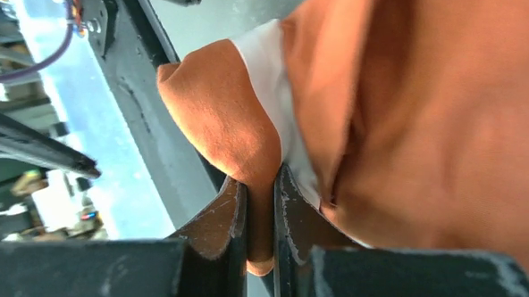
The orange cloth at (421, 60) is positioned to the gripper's right.
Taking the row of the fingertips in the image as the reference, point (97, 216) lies below it.
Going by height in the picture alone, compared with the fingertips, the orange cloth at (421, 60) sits higher.
